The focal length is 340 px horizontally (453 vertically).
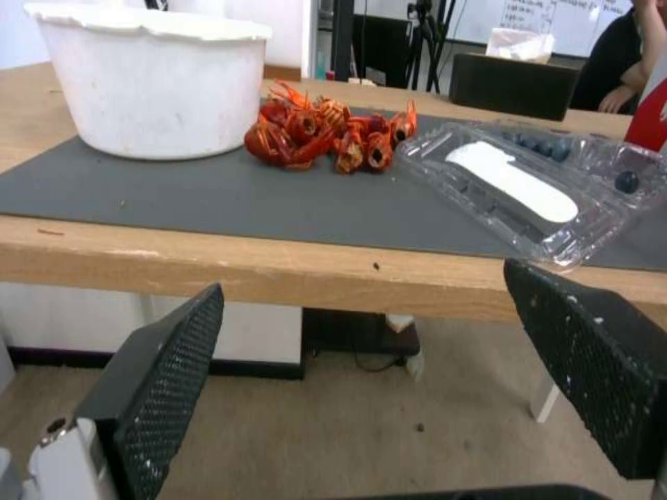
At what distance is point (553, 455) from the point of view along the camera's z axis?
3.416 feet

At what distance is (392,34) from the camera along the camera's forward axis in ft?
8.451

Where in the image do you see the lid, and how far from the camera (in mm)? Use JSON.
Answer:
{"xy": [510, 182], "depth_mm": 298}

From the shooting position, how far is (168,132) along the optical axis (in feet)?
1.008

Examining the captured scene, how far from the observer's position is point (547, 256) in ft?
0.814

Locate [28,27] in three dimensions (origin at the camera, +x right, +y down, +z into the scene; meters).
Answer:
(-0.651, -0.360, 0.713)

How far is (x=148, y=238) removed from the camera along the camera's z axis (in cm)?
22.4

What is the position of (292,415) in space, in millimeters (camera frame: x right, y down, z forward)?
(-128, 384, 1057)

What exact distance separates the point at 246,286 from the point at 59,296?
1.144 metres

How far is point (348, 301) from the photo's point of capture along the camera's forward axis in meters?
0.221

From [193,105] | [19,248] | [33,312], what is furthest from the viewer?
[33,312]

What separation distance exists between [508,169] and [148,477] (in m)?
0.329

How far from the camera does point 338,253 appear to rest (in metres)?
0.233

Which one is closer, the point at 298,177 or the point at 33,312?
the point at 298,177

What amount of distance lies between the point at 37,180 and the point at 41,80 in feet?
1.183

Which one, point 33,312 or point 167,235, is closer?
point 167,235

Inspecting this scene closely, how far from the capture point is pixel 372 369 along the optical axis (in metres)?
1.217

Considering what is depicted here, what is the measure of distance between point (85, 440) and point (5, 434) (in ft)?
4.308
